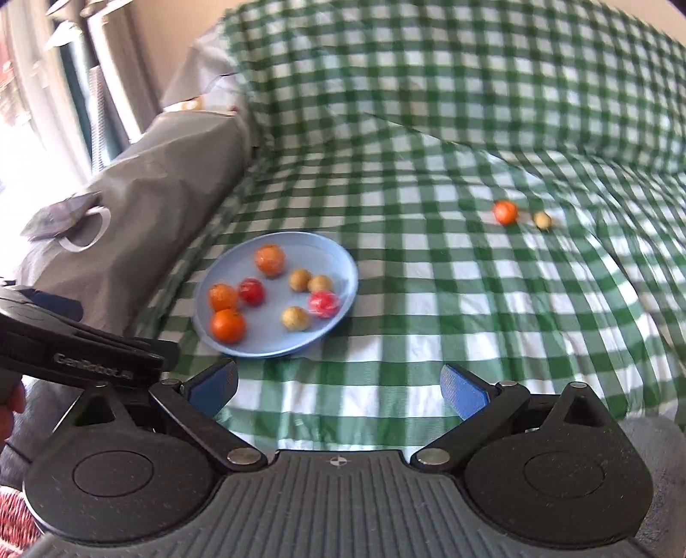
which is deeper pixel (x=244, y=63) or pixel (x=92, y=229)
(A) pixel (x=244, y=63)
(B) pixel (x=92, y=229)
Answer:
A
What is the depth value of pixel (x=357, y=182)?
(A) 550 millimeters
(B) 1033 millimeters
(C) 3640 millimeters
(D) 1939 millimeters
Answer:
A
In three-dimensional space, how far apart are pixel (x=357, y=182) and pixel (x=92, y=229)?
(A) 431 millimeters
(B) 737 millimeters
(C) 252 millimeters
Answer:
A
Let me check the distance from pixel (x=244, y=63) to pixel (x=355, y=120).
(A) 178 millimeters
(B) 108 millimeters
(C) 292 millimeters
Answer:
C
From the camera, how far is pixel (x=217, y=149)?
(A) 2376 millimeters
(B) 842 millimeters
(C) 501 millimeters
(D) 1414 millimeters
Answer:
C
